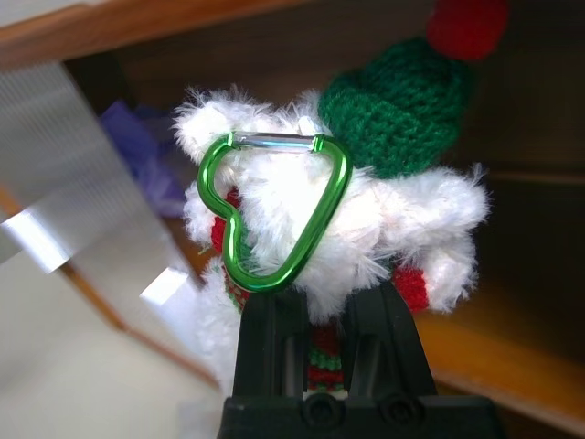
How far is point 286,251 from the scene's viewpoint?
0.088 m

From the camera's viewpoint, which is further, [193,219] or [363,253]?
[193,219]

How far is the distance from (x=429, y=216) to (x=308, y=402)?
4.9 centimetres

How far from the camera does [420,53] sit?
0.087 m

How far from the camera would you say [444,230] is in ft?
0.284

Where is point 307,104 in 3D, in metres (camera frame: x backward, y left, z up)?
(-0.098, -0.005, 0.031)

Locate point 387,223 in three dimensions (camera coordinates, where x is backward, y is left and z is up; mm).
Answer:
(-84, -23, -1)

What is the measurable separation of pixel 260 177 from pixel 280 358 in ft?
0.145

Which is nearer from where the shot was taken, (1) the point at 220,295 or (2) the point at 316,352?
(2) the point at 316,352

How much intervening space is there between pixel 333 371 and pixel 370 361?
2.8cm

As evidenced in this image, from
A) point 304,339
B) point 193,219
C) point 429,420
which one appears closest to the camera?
point 429,420

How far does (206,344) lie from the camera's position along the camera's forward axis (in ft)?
0.430

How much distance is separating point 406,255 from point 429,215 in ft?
0.042

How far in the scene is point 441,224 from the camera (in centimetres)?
8.5

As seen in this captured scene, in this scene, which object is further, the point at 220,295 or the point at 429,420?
the point at 220,295

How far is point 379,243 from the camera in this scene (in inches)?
3.41

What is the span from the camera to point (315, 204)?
8.6 centimetres

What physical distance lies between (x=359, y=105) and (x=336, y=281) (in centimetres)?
4.3

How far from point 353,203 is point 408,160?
1.6 centimetres

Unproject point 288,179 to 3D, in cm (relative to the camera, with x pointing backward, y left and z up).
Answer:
(-8.9, 0.0, 1.0)

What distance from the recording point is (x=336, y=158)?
0.081 metres

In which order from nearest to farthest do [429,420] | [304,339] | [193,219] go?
[429,420] → [304,339] → [193,219]

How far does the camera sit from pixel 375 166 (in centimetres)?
8.4
